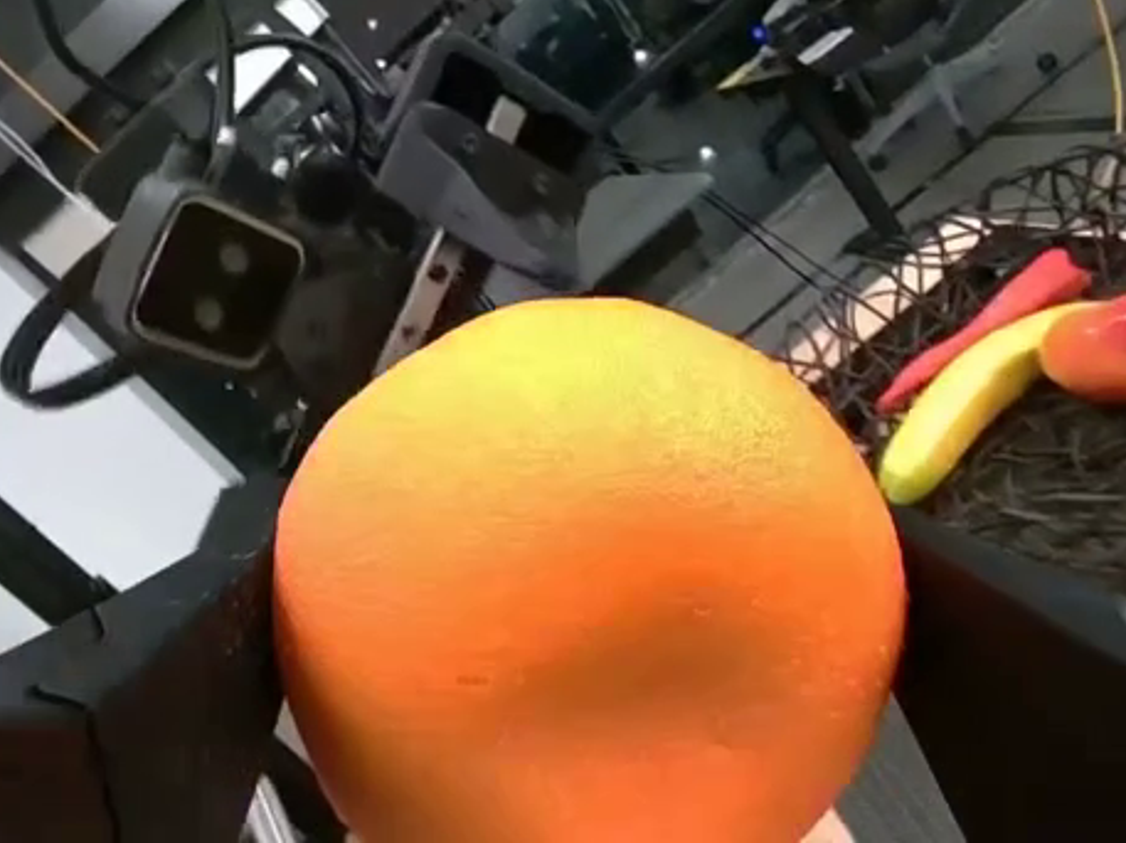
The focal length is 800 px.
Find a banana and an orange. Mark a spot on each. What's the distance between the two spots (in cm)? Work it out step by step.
Banana: at (979, 385), depth ≈ 48.6 cm
Orange: at (590, 592), depth ≈ 7.8 cm
Offset in the image plane ≈ 28.1 cm
Depth offset = 48.6 − 7.8 = 40.8 cm
Total distance = √(offset in the image plane² + depth offset²) = √(28.1² + 40.8²) = 49.5 cm
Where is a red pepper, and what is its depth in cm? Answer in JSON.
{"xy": [1050, 284], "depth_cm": 50.3}
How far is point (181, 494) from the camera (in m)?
3.453
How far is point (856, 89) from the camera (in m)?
3.409
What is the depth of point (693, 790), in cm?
7.8
